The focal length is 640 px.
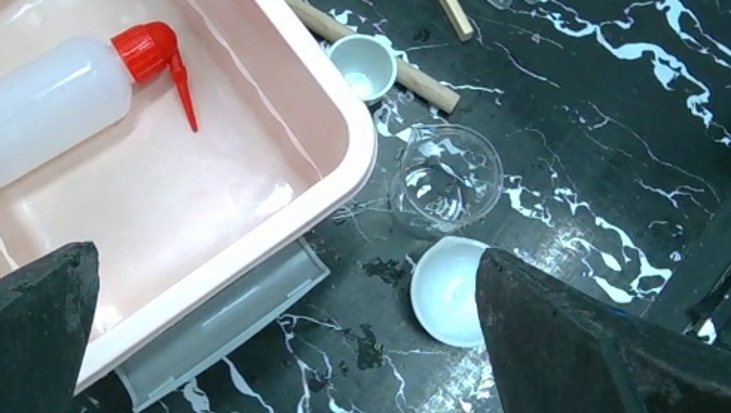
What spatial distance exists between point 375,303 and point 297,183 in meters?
0.09

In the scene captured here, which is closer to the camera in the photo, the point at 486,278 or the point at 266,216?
the point at 486,278

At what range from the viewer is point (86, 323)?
0.14m

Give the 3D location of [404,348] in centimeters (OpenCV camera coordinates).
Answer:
(2.4, 8.9, 41.1)

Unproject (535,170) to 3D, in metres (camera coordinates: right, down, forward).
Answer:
(0.112, -0.025, 0.442)

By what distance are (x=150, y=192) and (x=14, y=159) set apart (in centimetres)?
8.6

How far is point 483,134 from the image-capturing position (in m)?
0.44

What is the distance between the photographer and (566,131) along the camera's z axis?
0.45 meters

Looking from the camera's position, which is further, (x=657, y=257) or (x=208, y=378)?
(x=657, y=257)

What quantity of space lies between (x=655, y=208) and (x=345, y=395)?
238 millimetres

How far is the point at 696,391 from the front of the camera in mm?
74

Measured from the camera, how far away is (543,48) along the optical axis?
460 mm

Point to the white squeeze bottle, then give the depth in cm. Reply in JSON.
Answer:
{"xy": [40, 109], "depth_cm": 36.5}

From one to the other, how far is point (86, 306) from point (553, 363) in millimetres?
97

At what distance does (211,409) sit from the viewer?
0.39m

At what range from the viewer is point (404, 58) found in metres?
0.45

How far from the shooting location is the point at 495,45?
0.46 meters

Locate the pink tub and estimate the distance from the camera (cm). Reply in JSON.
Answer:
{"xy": [305, 58], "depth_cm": 28.8}

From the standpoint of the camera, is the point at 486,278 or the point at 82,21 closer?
the point at 486,278
